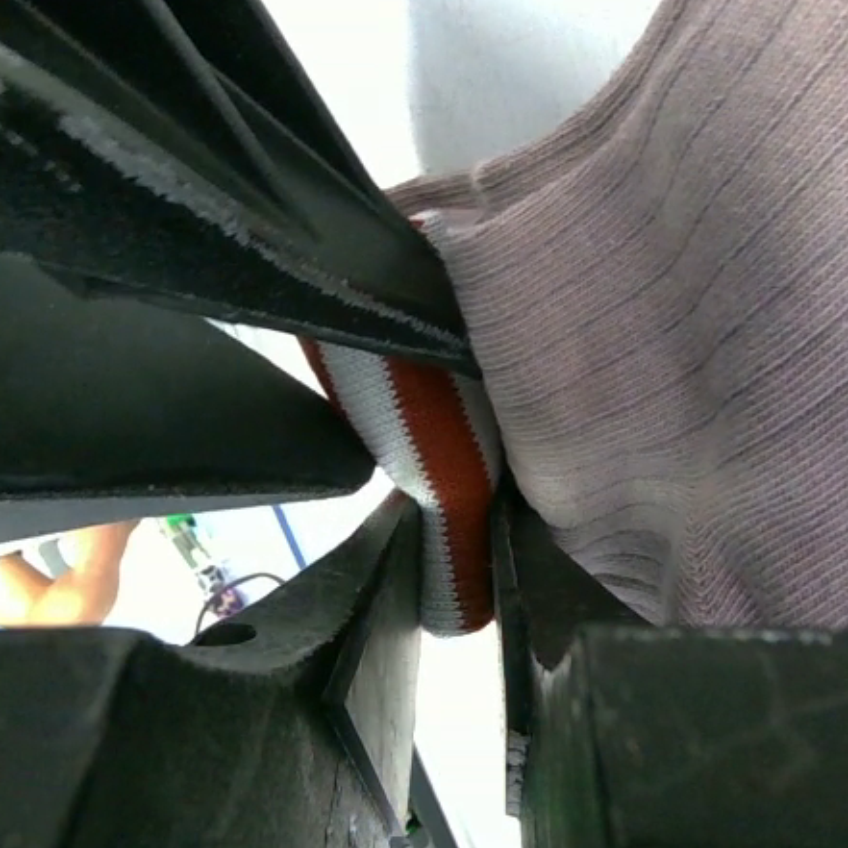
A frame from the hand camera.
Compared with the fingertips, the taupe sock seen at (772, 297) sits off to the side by 37 mm to the right.
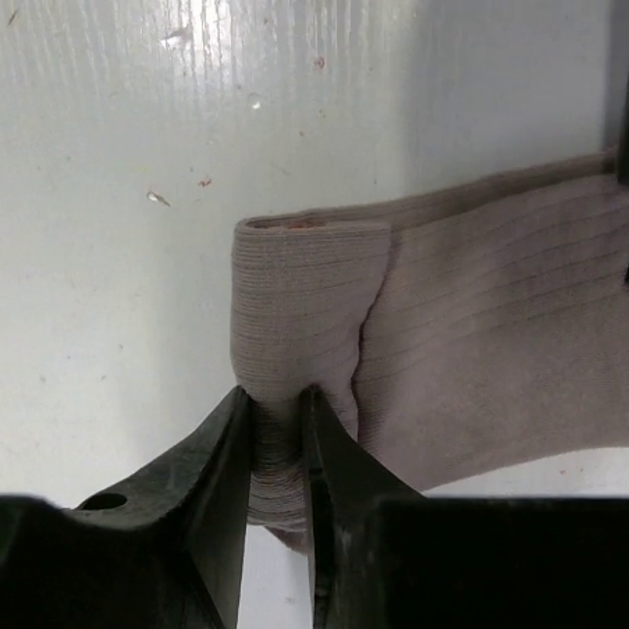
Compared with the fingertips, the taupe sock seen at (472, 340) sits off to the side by 55 mm to the right.
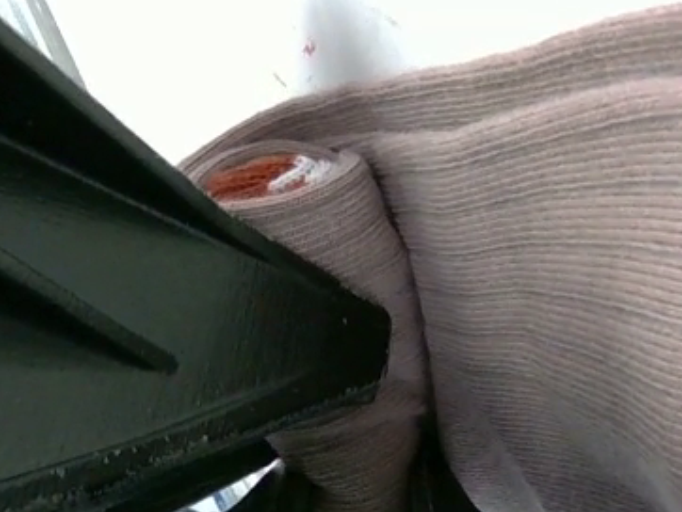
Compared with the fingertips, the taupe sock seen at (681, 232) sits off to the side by 35 mm to the right.
